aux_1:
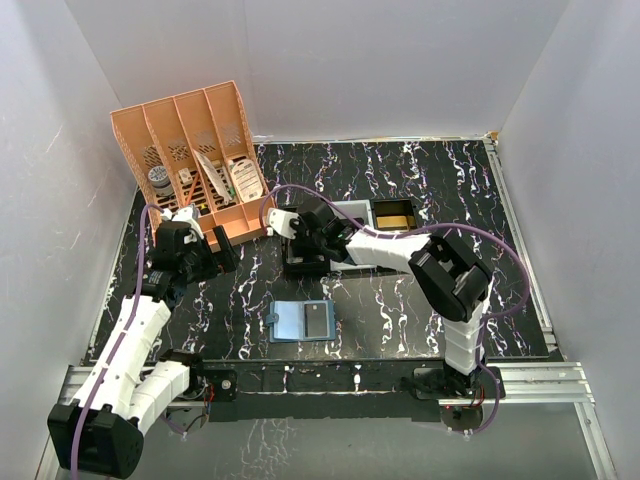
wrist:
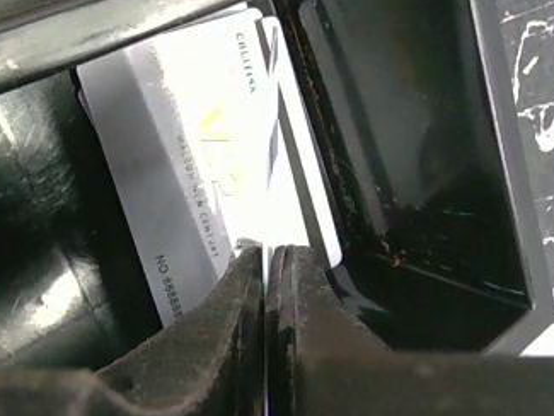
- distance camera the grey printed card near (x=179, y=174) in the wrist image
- It's roughly 7.4 in from the lens.
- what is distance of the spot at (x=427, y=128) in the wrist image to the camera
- 6.9 in from the camera.
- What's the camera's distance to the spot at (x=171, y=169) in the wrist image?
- 7.3 in.
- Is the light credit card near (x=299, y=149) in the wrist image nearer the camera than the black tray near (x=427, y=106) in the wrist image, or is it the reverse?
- That's the black tray.
